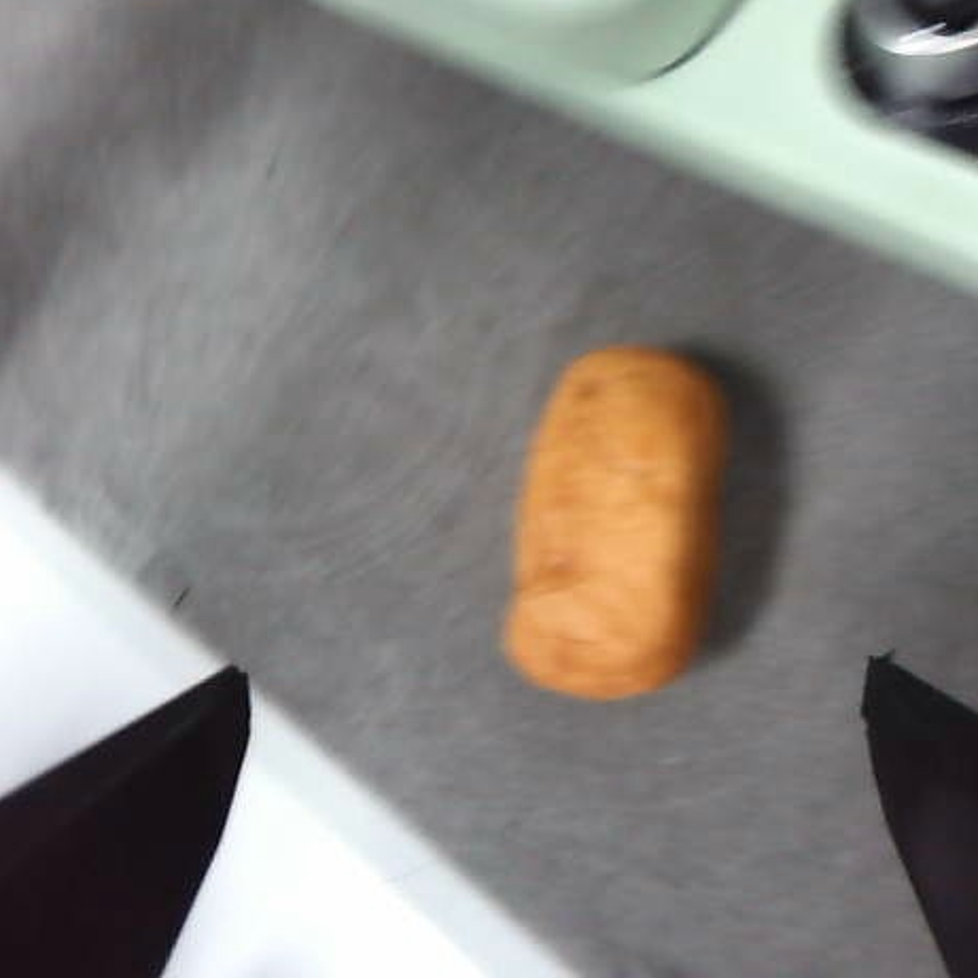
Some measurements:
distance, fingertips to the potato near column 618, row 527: 0.107 meters
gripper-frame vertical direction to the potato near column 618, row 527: down
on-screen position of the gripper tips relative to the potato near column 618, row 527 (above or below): below
